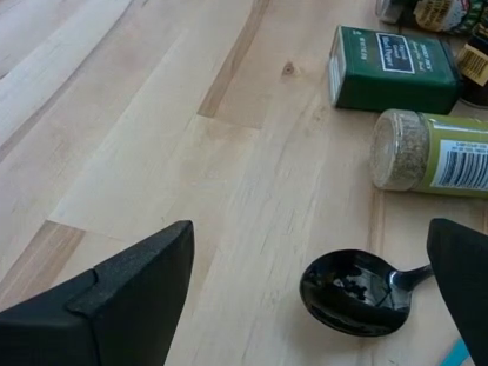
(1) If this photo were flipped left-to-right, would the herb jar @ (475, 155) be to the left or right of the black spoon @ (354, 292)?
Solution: left
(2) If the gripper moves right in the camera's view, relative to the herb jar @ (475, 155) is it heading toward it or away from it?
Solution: toward it
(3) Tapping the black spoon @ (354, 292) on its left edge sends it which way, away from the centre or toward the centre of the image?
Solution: away from the centre
